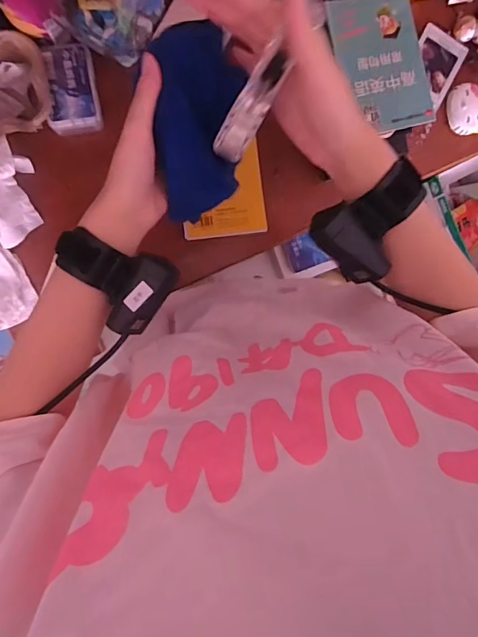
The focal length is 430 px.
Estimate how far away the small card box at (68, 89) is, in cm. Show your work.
Opposite edges: (65, 44), (76, 134)
Real span ≈ 10.6 cm
Span in pixels = √((76 - 65)² + (134 - 44)²) = 91 px
Depth = focal length × real span / span in pixels = 430 × 10.6 / 91 = 50.1 cm
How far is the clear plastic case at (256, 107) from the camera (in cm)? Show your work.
Opposite edges: (283, 41), (219, 157)
Real span ≈ 9.6 cm
Span in pixels = √((283 - 219)² + (157 - 41)²) = 132 px
Depth = focal length × real span / span in pixels = 430 × 9.6 / 132 = 31.3 cm
